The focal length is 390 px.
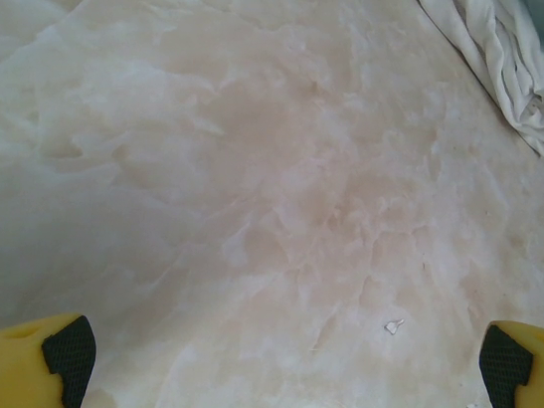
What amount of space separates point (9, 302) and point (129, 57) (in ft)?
0.40

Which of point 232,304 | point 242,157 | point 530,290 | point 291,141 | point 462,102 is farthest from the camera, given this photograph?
point 462,102

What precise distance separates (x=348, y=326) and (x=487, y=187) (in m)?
0.20

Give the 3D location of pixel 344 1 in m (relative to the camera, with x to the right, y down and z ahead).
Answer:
(0.059, -0.163, 0.309)

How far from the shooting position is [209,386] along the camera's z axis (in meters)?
0.16

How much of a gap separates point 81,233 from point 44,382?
8.3 cm

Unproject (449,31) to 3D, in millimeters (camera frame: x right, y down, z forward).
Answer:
(175, -170, 373)

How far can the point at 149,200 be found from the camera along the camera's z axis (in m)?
0.17

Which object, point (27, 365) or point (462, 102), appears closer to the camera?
point (27, 365)

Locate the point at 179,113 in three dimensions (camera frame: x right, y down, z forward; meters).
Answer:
(-0.046, -0.045, 0.195)

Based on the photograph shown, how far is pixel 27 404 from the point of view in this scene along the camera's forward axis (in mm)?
75

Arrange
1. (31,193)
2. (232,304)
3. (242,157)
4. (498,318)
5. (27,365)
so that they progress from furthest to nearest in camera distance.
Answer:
(498,318) → (242,157) → (232,304) → (31,193) → (27,365)

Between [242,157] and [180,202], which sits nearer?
[180,202]

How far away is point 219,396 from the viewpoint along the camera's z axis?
0.16m

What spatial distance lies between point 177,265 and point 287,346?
6.3cm

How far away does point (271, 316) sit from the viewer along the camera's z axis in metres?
0.18

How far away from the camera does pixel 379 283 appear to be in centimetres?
22.4

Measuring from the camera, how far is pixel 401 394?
8.06 inches

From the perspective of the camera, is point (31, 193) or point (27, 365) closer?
point (27, 365)

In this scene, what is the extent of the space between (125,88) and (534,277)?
13.04 inches

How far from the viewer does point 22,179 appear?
0.492 feet

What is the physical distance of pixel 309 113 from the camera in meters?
0.24

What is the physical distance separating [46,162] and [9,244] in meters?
0.03
